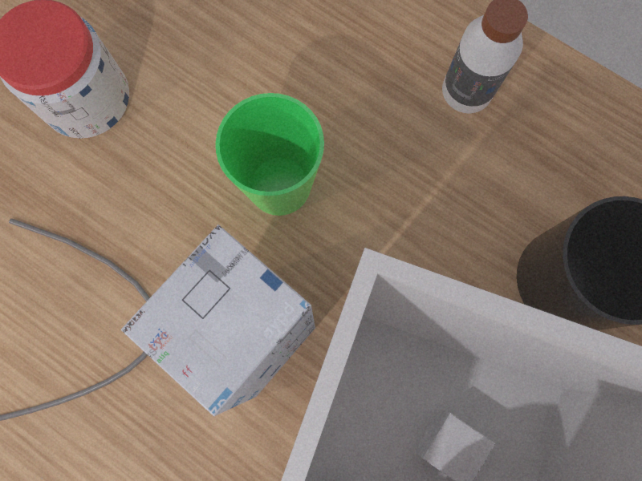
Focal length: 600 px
<question>How far does the box at pixel 221,324 lie from the point of view of this shot, in cm? Answer in a sentence.</question>
<answer>The depth is 30.8 centimetres.</answer>
<question>How far does the cup at pixel 271,151 lie from the point of view of this shot, in cm? Answer in a sentence.</question>
<answer>The depth is 51.6 centimetres.</answer>
<question>Work out how far the jar at pixel 61,69 is from the camera's viewpoint. In cm, please. Answer in a sentence.</question>
<answer>The camera is 44.6 centimetres from the jar at pixel 61,69.</answer>
<question>Which is nearest the camera out of point 57,17 and point 558,329? Answer in a sentence.</question>
<answer>It's point 558,329.</answer>
